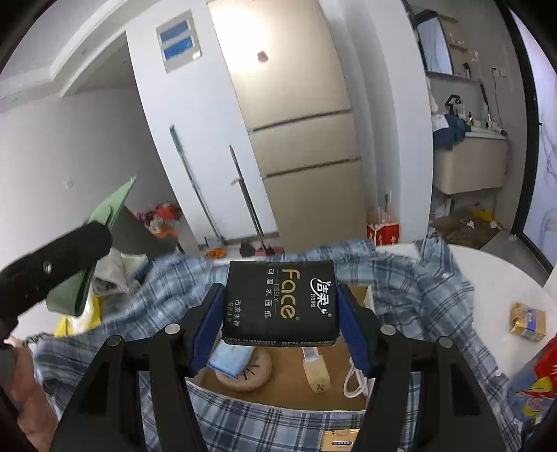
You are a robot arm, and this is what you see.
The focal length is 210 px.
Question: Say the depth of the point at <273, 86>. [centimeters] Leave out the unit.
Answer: 81.7

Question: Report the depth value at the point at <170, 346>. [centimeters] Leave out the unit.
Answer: 6.3

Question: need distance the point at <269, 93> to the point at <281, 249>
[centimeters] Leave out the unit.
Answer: 107.4

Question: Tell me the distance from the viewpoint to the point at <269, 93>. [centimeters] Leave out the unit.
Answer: 83.7

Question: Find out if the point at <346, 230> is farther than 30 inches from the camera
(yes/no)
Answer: Yes

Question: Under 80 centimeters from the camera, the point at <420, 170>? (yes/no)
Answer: No

